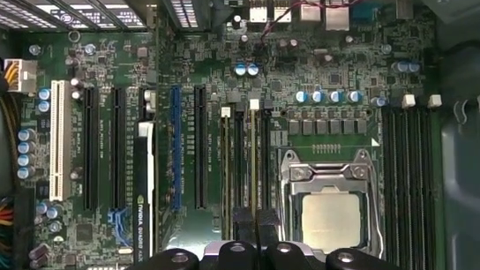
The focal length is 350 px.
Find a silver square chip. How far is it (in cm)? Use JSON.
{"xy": [331, 216], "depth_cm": 25.7}
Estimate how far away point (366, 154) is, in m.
0.267
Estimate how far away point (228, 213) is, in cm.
25.7
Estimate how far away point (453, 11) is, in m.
0.212
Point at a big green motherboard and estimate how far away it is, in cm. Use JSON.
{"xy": [303, 68], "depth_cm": 27.1}
